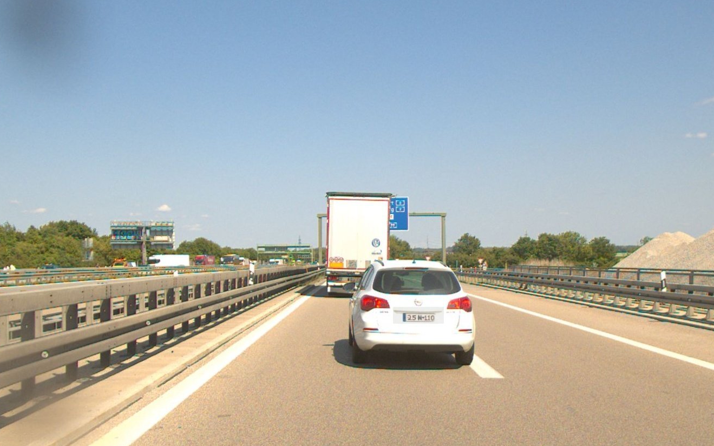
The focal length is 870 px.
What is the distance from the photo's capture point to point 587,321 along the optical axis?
72.9 ft

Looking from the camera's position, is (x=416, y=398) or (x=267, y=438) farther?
(x=416, y=398)

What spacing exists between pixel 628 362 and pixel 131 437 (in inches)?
328

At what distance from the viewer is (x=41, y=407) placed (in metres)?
8.33

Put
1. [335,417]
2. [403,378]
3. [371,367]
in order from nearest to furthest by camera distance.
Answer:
1. [335,417]
2. [403,378]
3. [371,367]

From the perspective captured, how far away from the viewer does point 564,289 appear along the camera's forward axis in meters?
40.6

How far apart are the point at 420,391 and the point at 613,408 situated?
2210 mm

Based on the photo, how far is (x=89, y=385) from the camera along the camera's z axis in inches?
381

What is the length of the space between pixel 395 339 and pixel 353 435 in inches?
151

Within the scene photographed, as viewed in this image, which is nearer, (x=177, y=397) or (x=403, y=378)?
(x=177, y=397)

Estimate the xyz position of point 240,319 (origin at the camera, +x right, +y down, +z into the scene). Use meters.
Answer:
(-2.75, 2.16, 20.56)

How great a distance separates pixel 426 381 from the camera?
35.8 ft

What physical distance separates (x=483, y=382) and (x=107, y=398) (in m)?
4.75

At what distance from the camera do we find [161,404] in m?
9.00

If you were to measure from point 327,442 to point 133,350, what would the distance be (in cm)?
611

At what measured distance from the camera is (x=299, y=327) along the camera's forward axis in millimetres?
19277

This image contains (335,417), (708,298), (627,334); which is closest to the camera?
(335,417)

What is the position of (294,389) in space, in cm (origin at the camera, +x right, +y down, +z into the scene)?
(-74, 185, 1015)

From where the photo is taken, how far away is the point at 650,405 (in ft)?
30.6

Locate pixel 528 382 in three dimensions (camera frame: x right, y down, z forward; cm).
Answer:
(215, 191, 1090)

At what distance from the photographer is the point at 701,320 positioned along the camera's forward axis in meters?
21.6

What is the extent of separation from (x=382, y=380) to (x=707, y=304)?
1354cm
